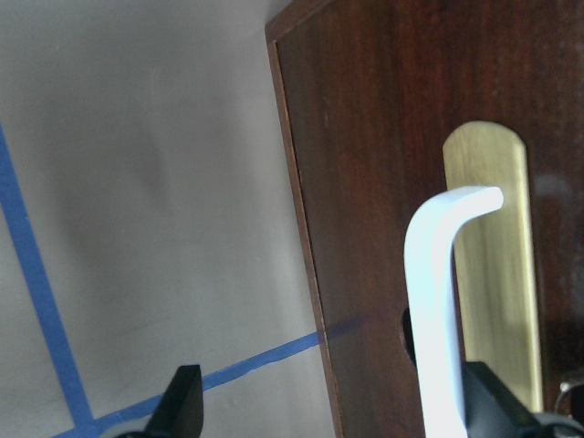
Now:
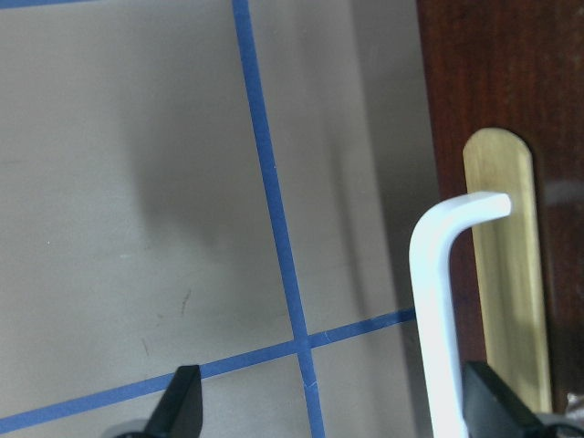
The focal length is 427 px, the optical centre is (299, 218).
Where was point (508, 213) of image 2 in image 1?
moved
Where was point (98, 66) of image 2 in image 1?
out of view
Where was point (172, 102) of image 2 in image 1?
out of view
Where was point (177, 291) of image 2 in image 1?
out of view
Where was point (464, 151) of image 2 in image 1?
moved
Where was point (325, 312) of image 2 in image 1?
[115, 388]
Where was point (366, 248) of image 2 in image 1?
[163, 306]
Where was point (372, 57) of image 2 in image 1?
[151, 81]
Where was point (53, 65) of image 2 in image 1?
out of view
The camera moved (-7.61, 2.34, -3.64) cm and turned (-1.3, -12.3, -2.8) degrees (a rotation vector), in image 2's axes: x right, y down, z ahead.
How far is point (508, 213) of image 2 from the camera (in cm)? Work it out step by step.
In image 1: it moved, so can't triangulate
Estimated depth ~ 15.6 cm
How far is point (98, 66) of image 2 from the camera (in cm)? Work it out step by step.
In image 1: out of view, so can't triangulate
Estimated depth ~ 25.2 cm
